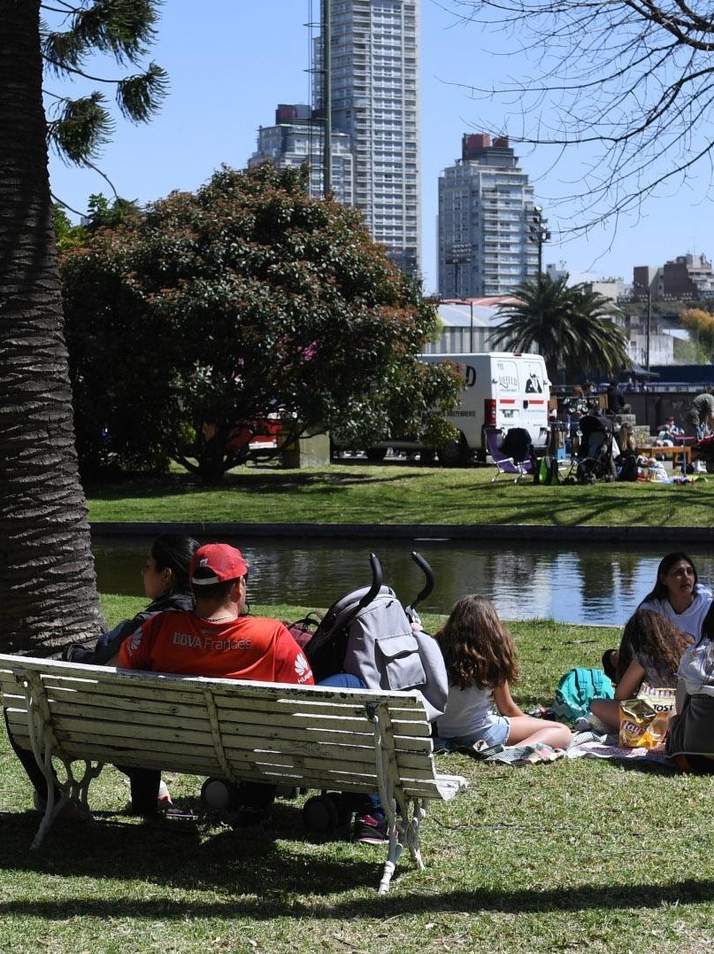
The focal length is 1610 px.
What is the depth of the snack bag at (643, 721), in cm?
738.3
